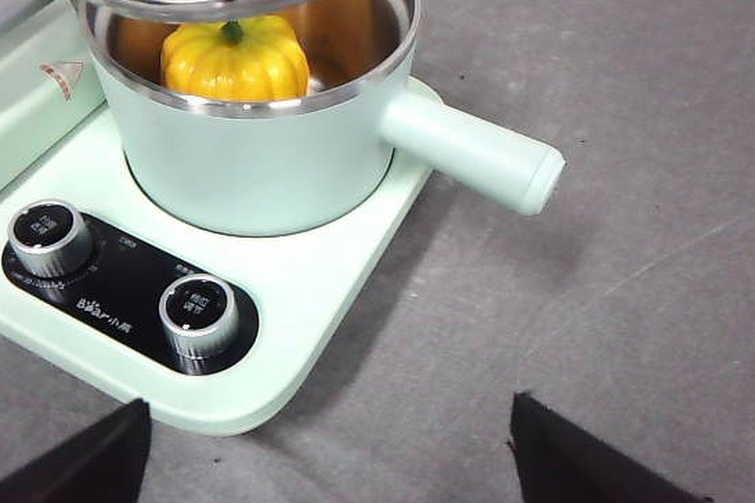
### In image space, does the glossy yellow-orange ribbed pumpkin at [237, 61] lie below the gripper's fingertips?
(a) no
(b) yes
a

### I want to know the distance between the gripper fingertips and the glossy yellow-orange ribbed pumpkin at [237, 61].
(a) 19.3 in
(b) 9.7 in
b

